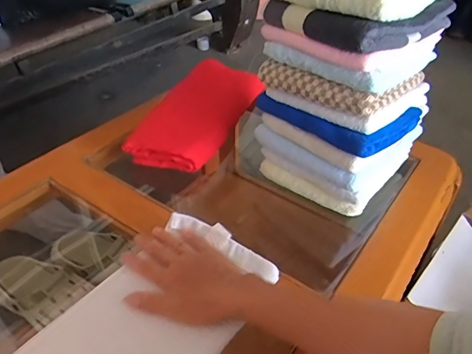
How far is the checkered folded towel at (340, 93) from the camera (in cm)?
58.0
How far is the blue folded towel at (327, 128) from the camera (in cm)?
59.4
